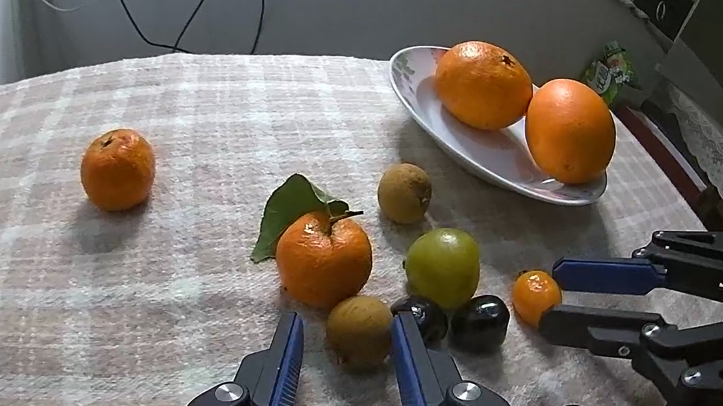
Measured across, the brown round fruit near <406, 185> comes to 27 millimetres.
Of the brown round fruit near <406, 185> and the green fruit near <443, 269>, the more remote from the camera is the brown round fruit.
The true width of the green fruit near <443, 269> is 32 millimetres.
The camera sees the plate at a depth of 246 millimetres.
